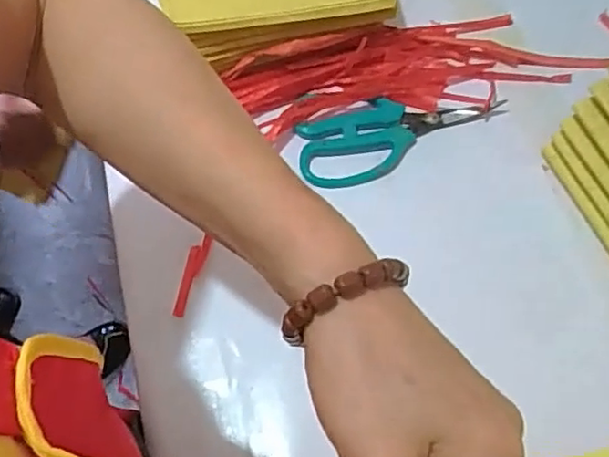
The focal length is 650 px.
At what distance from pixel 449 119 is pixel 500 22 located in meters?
0.107

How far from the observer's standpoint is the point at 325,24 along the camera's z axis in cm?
46.8

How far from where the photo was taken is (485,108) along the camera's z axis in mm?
483

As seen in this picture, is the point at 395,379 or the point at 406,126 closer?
the point at 395,379

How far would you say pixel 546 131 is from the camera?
1.568 feet

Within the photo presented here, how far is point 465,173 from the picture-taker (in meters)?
0.470

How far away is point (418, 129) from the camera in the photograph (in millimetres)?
484

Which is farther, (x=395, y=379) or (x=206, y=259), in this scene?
(x=206, y=259)

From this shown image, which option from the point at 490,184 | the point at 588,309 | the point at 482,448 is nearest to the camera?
the point at 482,448

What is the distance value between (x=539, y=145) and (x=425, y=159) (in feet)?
0.269

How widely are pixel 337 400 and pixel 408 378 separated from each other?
24 mm

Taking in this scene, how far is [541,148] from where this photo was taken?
1.550ft

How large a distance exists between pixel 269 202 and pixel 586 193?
29.2 cm

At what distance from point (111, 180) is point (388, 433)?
1.050ft

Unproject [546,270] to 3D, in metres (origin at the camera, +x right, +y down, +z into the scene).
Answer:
(0.159, 0.028, 0.435)

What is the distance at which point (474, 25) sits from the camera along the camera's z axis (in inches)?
20.78

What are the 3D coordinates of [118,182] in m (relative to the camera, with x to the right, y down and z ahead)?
(-0.133, -0.033, 0.456)

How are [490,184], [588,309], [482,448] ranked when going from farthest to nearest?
1. [490,184]
2. [588,309]
3. [482,448]

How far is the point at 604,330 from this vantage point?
1.354ft

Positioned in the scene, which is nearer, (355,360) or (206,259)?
(355,360)

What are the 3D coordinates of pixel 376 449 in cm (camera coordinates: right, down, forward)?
(2.2, 6.7, 19.8)

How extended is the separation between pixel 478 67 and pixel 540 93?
0.050 meters

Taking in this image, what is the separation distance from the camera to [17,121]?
28.04 inches
